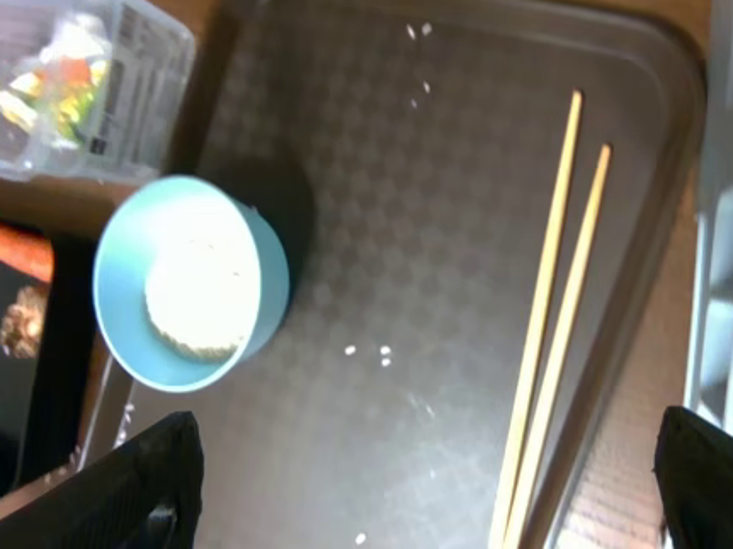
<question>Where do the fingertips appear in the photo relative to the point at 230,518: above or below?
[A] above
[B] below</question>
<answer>[A] above</answer>
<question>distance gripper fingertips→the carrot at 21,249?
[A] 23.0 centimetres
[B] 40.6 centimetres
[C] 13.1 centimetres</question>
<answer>[B] 40.6 centimetres</answer>
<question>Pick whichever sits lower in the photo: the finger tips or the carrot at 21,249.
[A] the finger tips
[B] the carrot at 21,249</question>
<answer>[A] the finger tips</answer>
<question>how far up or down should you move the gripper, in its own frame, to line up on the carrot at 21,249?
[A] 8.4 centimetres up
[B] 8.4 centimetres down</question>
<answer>[B] 8.4 centimetres down</answer>
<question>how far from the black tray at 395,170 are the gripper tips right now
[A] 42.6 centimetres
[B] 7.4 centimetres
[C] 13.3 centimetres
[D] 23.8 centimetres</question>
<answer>[D] 23.8 centimetres</answer>
